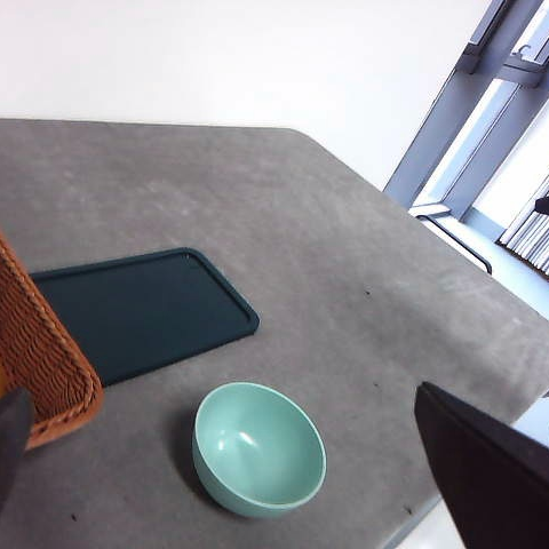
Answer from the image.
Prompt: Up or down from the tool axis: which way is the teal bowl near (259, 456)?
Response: down

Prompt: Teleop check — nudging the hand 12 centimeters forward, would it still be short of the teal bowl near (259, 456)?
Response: yep

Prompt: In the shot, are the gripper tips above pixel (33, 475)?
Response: yep

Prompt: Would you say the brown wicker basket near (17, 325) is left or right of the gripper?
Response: left

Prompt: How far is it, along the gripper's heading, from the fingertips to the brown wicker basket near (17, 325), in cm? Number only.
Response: 32.3

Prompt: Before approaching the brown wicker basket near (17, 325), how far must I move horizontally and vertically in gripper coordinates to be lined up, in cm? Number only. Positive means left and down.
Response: 19.1, 13.8

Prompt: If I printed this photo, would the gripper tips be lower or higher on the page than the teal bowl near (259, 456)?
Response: higher

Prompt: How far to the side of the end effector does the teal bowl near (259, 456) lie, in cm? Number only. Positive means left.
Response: -3.0

